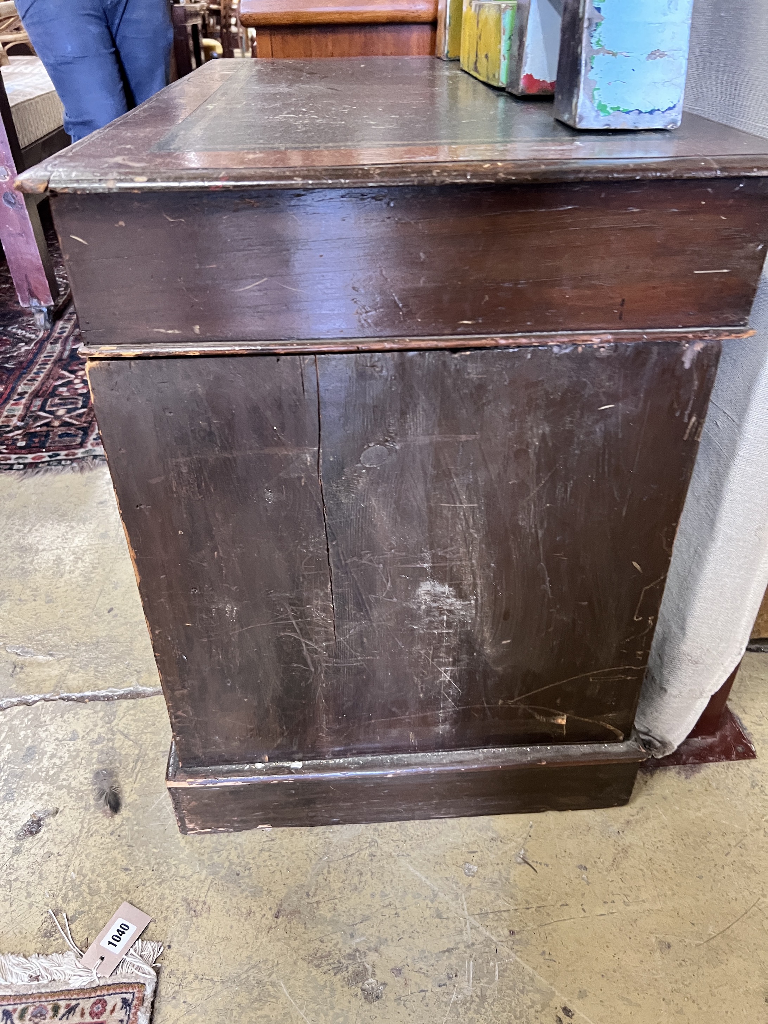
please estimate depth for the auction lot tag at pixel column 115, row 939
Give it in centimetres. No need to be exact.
The depth is 119cm.

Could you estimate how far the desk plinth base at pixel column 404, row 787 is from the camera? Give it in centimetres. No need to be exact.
I'd estimate 130cm.

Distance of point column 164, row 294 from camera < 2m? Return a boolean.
true

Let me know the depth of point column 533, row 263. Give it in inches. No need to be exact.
I'd say 38in.

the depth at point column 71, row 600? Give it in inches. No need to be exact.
The depth is 68in.

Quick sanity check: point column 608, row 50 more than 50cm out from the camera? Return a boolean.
true

